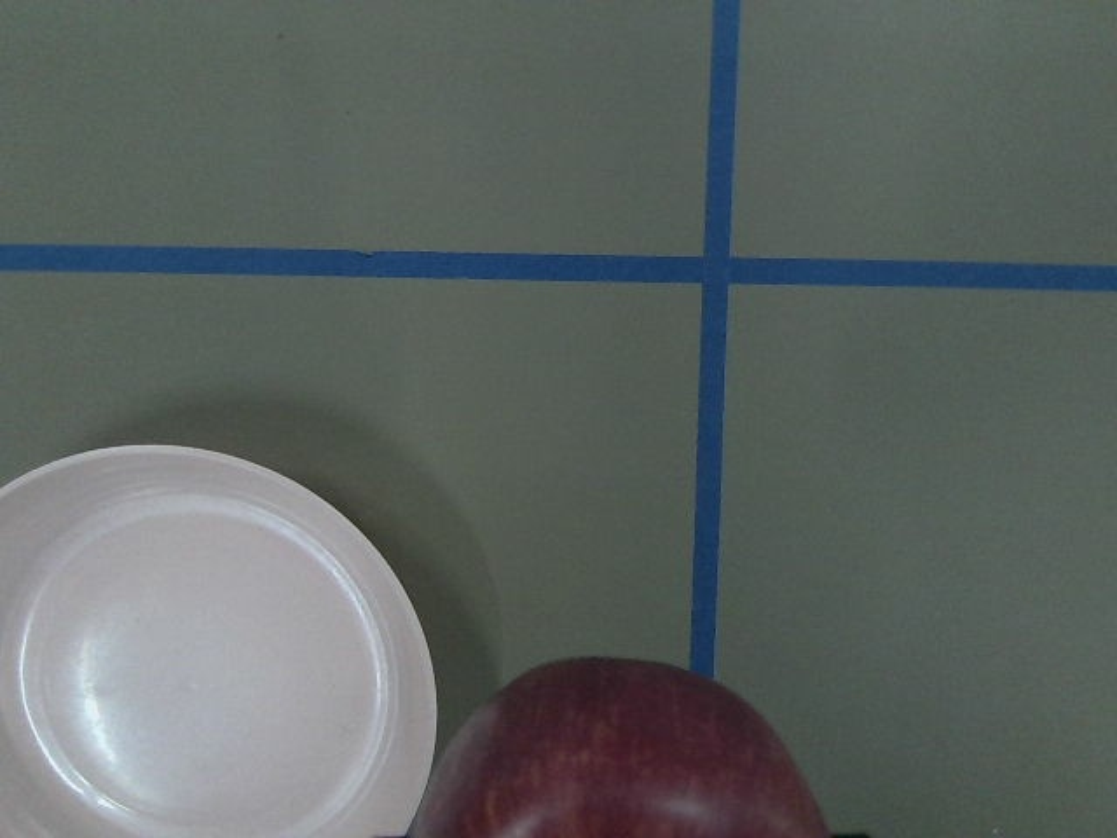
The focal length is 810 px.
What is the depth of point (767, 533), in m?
0.327
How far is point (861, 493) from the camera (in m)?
0.326
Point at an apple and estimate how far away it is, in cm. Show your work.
Pixel: (590, 746)
Edge pixels: (447, 748), (784, 748)
Apparent size = 784 - 447 = 337 px
Actual size ≈ 7.6 cm
Distance from the camera = focal length × actual size / apparent size = 810 × 7.6 / 337 = 18.3 cm
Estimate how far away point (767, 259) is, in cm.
31.4
